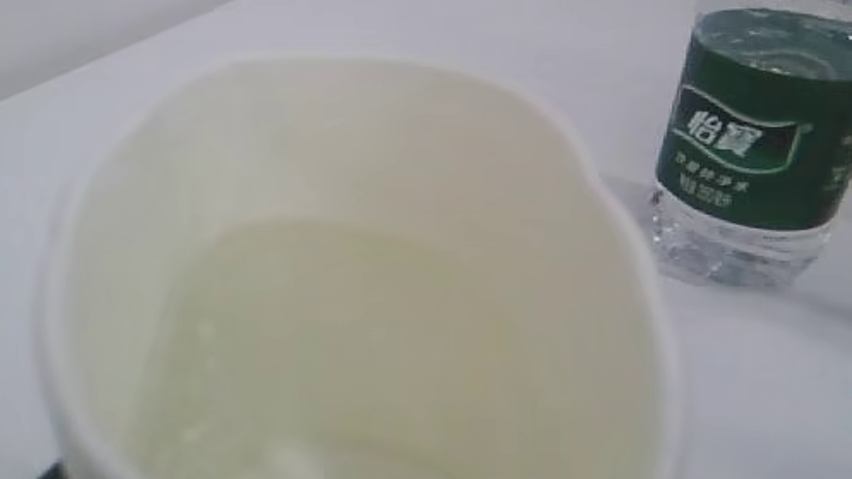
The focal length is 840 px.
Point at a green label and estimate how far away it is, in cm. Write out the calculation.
Pixel: (767, 131)
Edges: (742, 223), (800, 15)
Span in the image = √((800 − 742)² + (223 − 15)²) = 216 px
Actual span ≈ 6.4 cm
Distance from the camera = focal length × actual span / span in the image = 840 × 6.4 / 216 = 24.9 cm
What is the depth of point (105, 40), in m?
0.448
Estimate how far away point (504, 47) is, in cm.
48.2
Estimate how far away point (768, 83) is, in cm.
24.3
